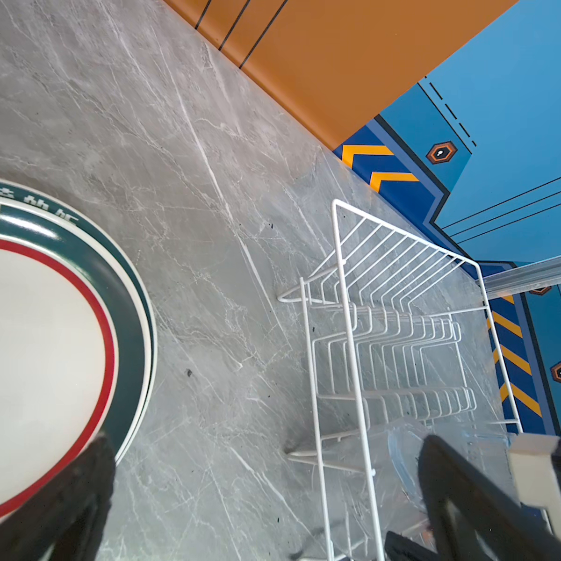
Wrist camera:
Quick one: lateral offset from the jaws to the dish rack near (375, 298)? Answer: 17 cm right
Ignoring left-right and up-down, how far ahead of the fingers along the approach axis is the dish rack near (375, 298)? Answer: ~35 cm
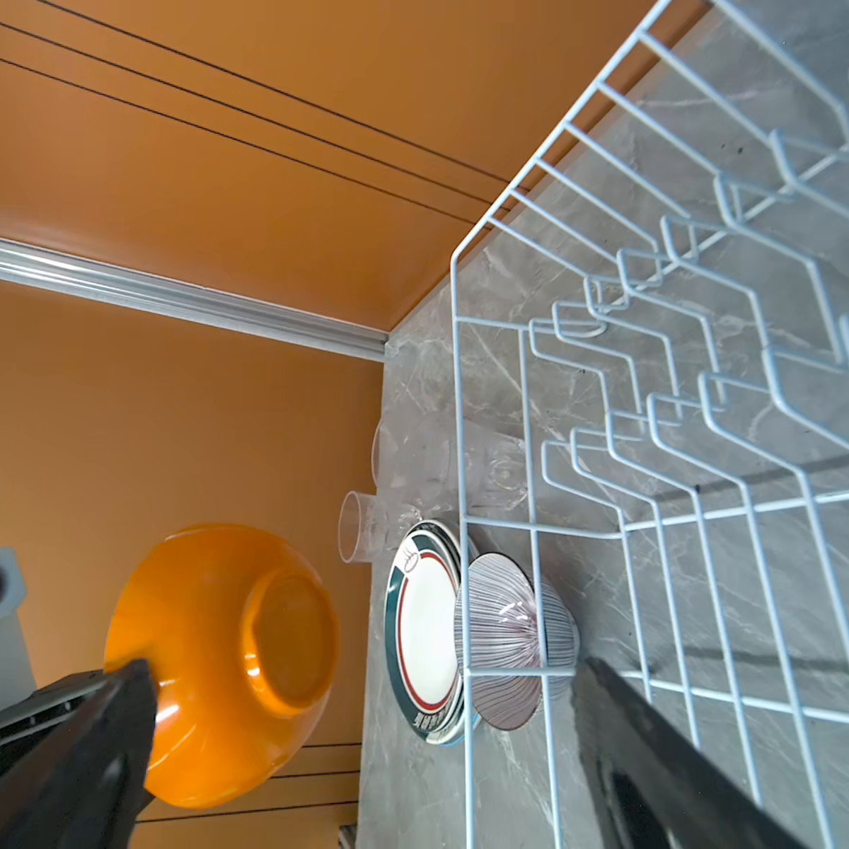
Quick one: lateral offset from the jaws to the dish rack near (753, 290)? Answer: 23 cm right
Ignoring left-right and up-down, how far ahead of the fingers along the approach axis is the dish rack near (753, 290)? Answer: ~21 cm
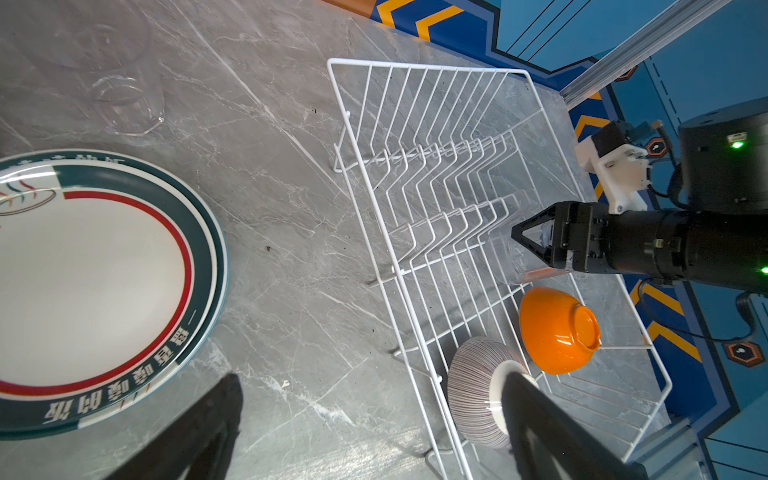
Quick one: lateral offset from the jaws to the orange bowl near (558, 324)? Answer: 25 cm right
Ignoring left-right and up-down, how far ahead of the fingers along the approach axis is the orange bowl near (558, 324)? Answer: ~20 cm
